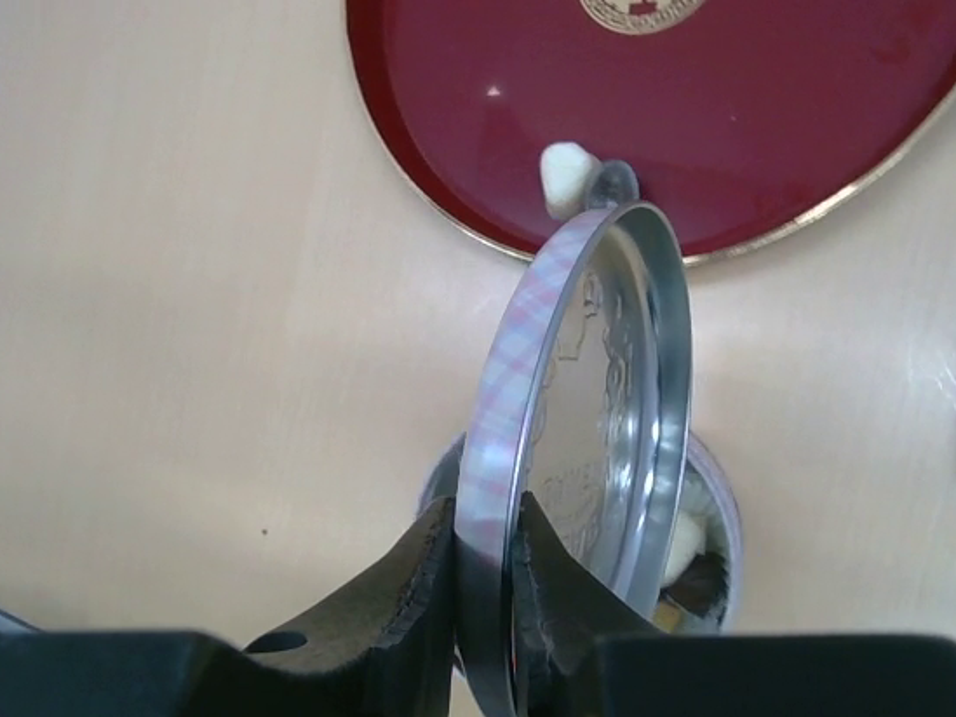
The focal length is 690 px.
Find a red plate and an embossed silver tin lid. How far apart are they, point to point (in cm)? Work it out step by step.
Red plate: at (753, 112), depth: about 30.0 cm
Embossed silver tin lid: at (578, 425), depth: about 18.9 cm
Gap across the image: about 16.3 cm
Depth gap = 30.0 - 18.9 = 11.1 cm
Total distance = sqrt(gap across the image^2 + depth gap^2) = sqrt(16.3^2 + 11.1^2) = 19.7 cm
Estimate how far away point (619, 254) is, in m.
0.186
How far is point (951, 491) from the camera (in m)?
0.281
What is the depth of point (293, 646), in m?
0.072
